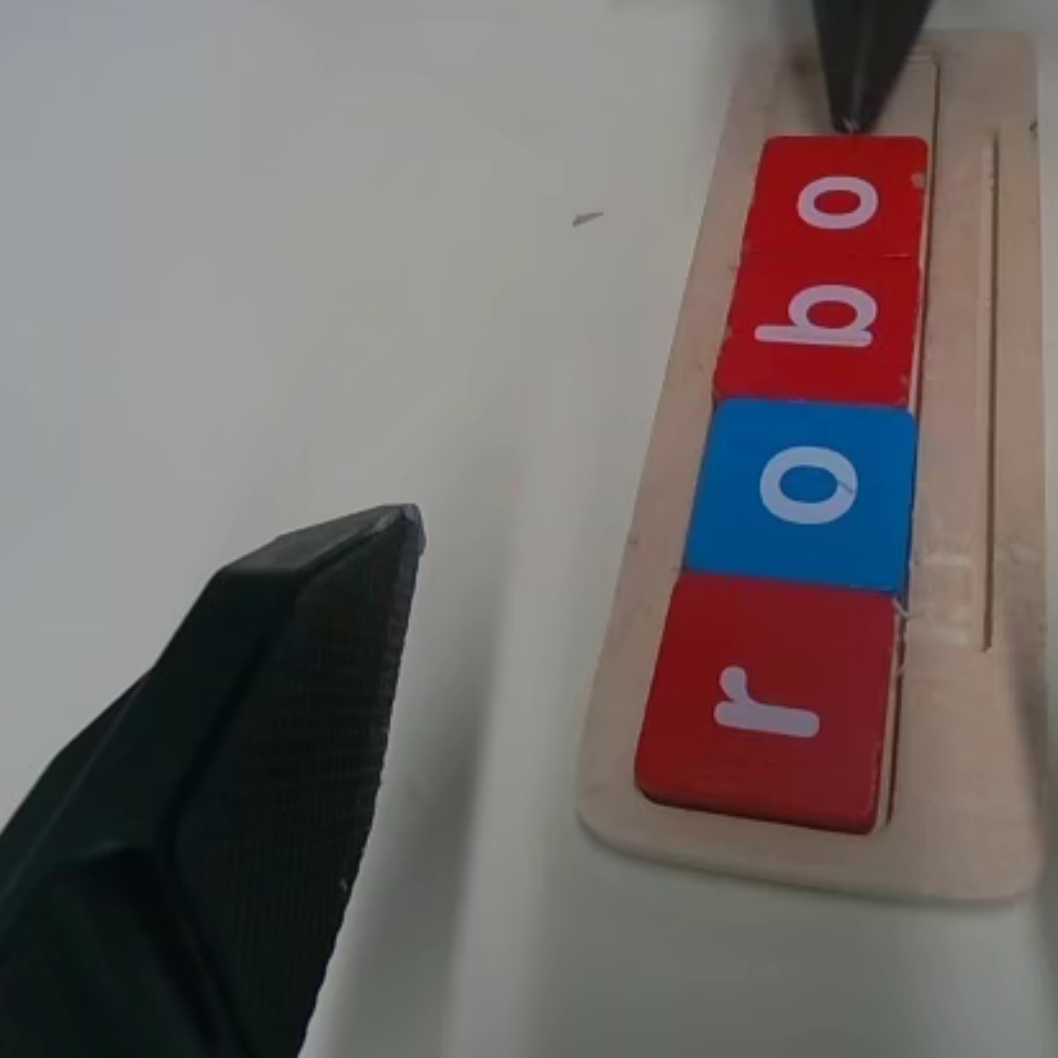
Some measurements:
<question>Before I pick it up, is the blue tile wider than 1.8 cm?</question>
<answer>Yes.</answer>
